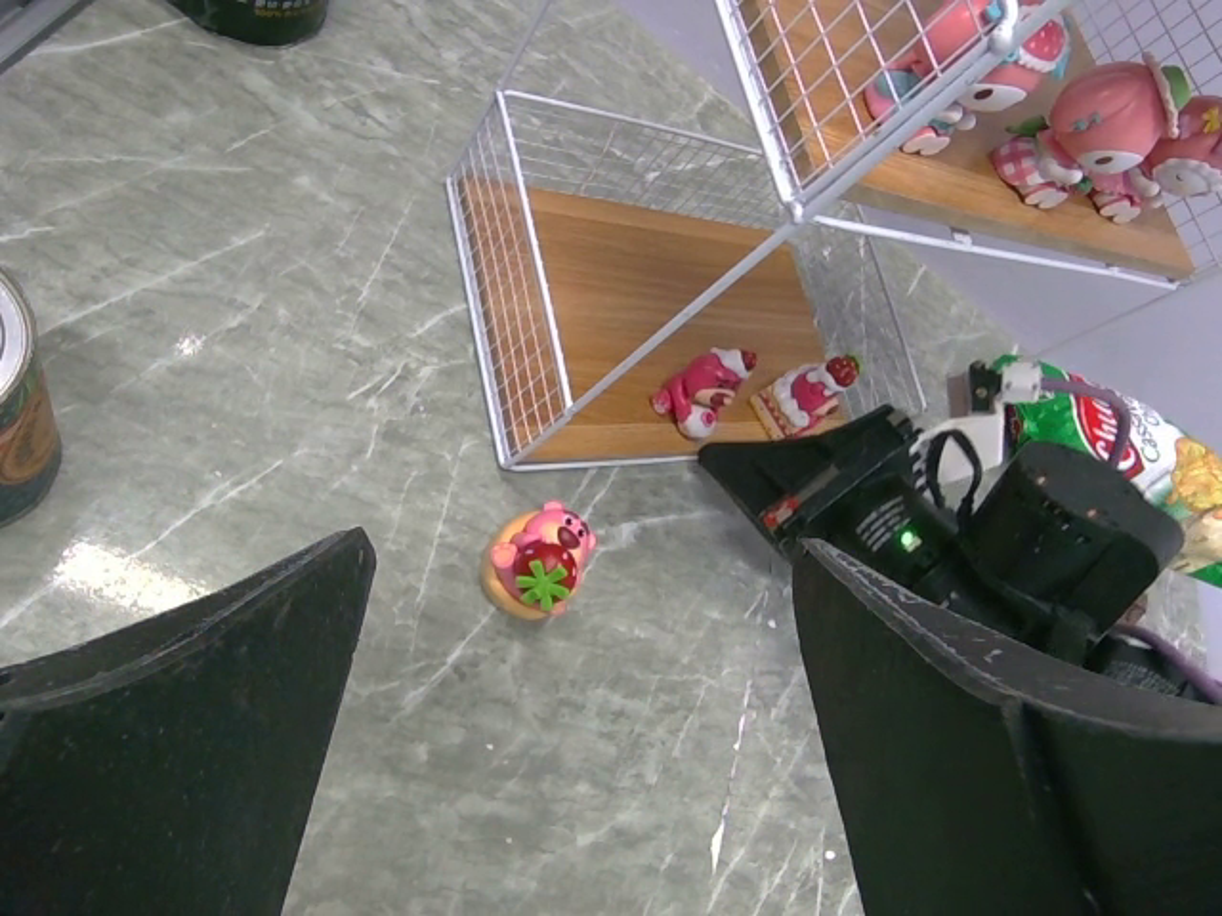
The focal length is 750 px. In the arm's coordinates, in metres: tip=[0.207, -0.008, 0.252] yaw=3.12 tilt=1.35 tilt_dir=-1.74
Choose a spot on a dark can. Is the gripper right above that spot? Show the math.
Dark can: at (31, 453)
Going straight down, the gripper lands at: (310, 686)
Gap right in the picture ≈ -0.120 m
Gap up in the picture ≈ 0.066 m
Picture right, in the arm's axes = (cos(yaw), sin(yaw)) = (cos(3.12), sin(3.12)) = (-1.000, 0.022)
Picture up, in the arm's axes = (-sin(yaw), cos(yaw)) = (-0.022, -1.000)
Move = gap right * picture right + gap up * picture up = -0.120 * (-1.000, 0.022) + 0.066 * (-0.022, -1.000) = (0.119, -0.069) m
Target = tip + move = (0.207, -0.008) + (0.119, -0.069) = (0.326, -0.077) m
Distance to move = sqrt(0.119^2 + (-0.069)^2) = 0.138 m
Lined up (within 0.02 m)? 0.138 >= 0.02, so no
